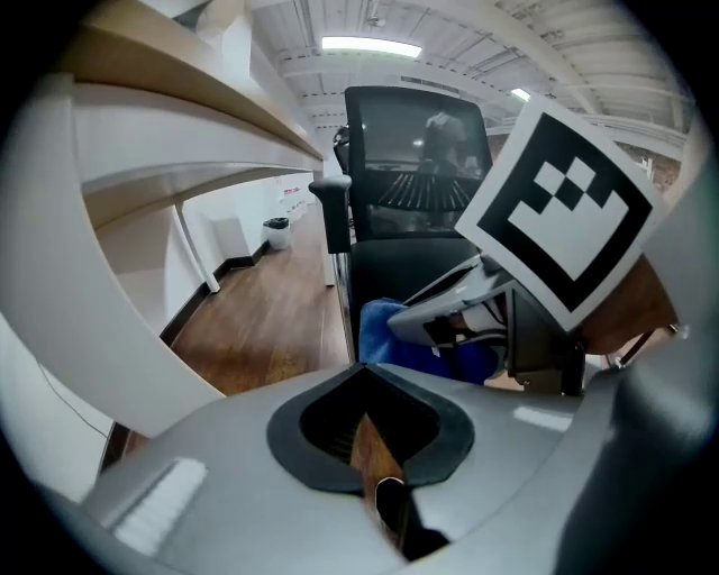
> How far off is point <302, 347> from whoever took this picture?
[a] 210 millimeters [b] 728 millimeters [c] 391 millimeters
[b] 728 millimeters
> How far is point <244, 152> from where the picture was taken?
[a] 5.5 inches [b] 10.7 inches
[a] 5.5 inches
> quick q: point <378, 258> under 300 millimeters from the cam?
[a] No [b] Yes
[a] No
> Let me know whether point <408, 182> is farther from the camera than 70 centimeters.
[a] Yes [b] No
[b] No
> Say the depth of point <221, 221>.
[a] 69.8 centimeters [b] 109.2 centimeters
[b] 109.2 centimeters
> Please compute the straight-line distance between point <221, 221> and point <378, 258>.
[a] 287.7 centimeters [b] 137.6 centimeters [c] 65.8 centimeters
[b] 137.6 centimeters
